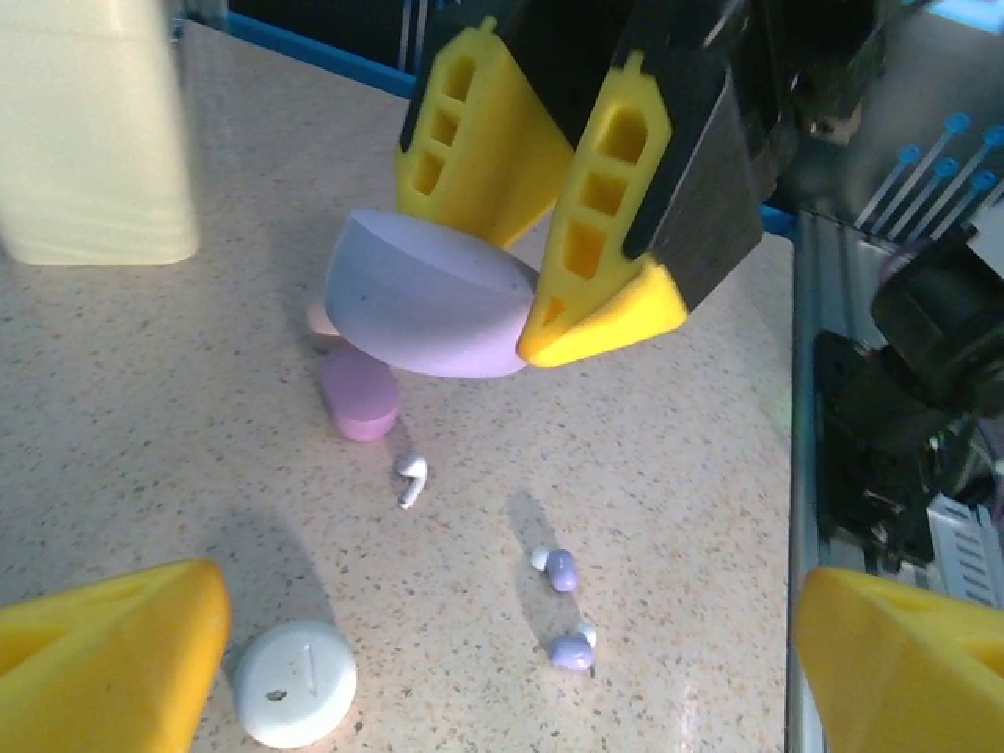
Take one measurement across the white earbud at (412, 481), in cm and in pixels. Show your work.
Actual size ≈ 2.6 cm
Edge pixels: (410, 453), (414, 500)
Size in pixels = √((414 - 410)² + (500 - 453)²) = 47 px
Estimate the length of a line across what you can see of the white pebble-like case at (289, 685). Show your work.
Actual size ≈ 4.7 cm
Edge pixels: (236, 691), (354, 678)
Size in pixels = √((354 - 236)² + (691 - 678)²) = 119 px
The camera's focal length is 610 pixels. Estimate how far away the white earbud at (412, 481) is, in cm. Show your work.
Depth = focal length · actual size / size in pixels = 610 · 2.6 / 47 = 33.7 cm
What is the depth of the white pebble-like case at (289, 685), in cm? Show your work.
Depth = focal length · actual size / size in pixels = 610 · 4.7 / 119 = 24.1 cm
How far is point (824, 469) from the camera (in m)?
0.40
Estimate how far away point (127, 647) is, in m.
0.07
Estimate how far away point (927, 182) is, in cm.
60.1
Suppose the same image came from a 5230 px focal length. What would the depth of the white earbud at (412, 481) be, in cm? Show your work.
Depth = focal length · actual size / size in pixels = 5230 · 2.6 / 47 = 289.3 cm
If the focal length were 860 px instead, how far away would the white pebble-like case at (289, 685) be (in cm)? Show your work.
Depth = focal length · actual size / size in pixels = 860 · 4.7 / 119 = 34.0 cm
